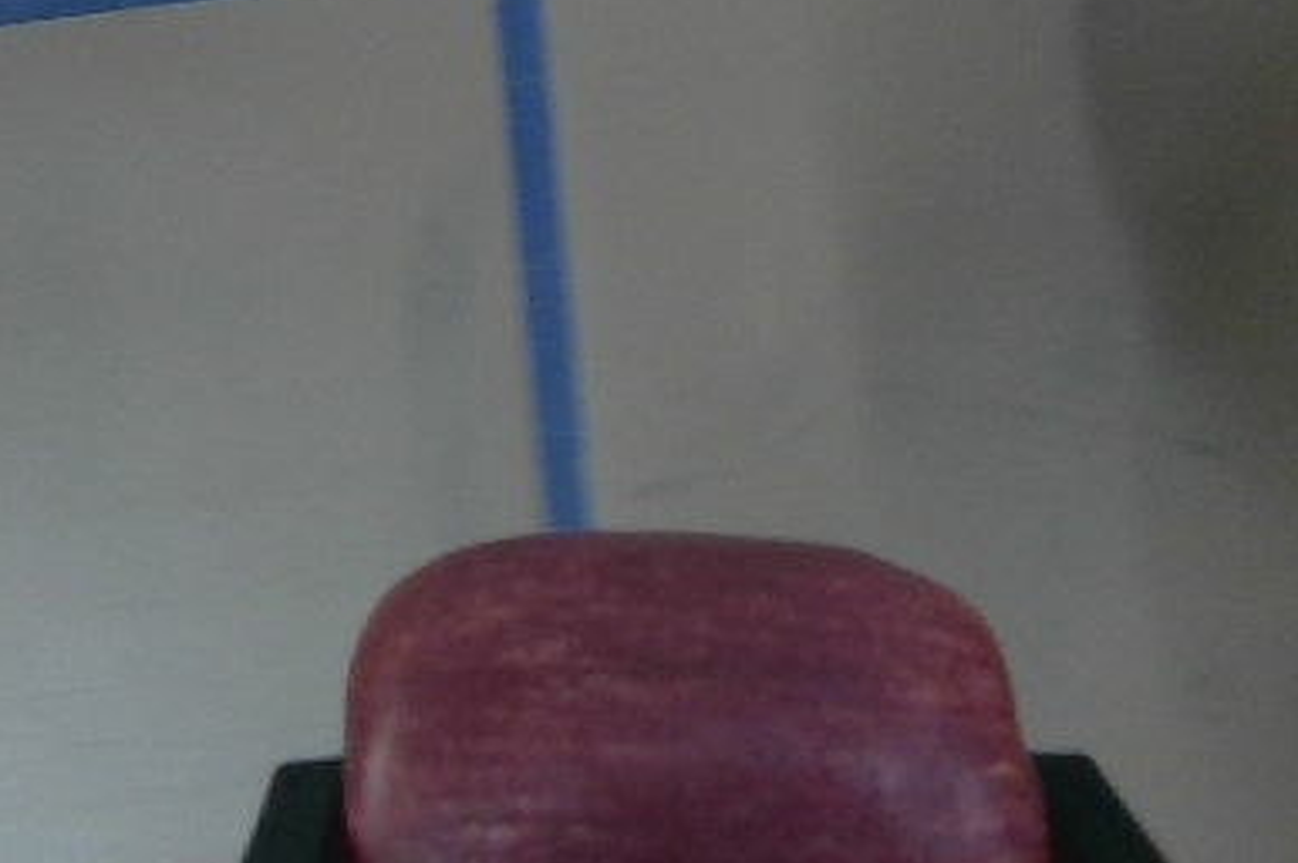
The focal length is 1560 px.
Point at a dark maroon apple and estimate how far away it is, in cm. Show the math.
Pixel: (696, 800)
Edges: (348, 807), (1040, 807)
Size in the image = 1040 - 348 = 692 px
Actual size: about 6.0 cm
Depth = focal length * actual size / size in the image = 1560 * 6.0 / 692 = 13.5 cm
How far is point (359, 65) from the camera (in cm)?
32.5
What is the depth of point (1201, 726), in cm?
31.8
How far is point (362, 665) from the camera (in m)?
0.15
